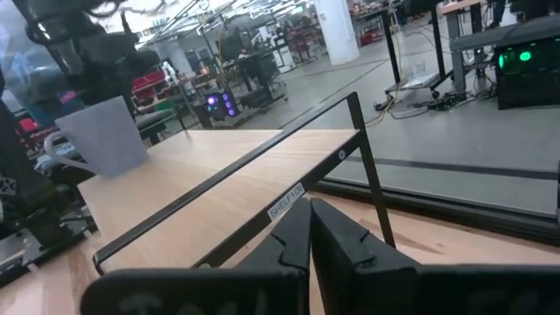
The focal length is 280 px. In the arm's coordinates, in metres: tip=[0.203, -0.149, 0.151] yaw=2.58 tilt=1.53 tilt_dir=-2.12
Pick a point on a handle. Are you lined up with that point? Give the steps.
Handle: pixel (57, 135)
Going straight down, the gripper lands at: (326, 262)
Error right in the image ≈ -0.294 m
Error up in the image ≈ 0.242 m
Image right, in the arm's axes = (cos(yaw), sin(yaw)) = (cos(2.58), sin(2.58)) = (-0.846, 0.533)
Image up, in the arm's axes = (-sin(yaw), cos(yaw)) = (-0.533, -0.846)
Move = error right · image right + error up · image up = -0.294 · (-0.846, 0.533) + 0.242 · (-0.533, -0.846) = (0.120, -0.361) m
Target = tip + move = (0.203, -0.149) + (0.120, -0.361) = (0.323, -0.510) m
Distance to move = √(0.120² + (-0.361)²) = 0.380 m
Lined up (within 0.02 m)? 0.380 ≥ 0.02, so no
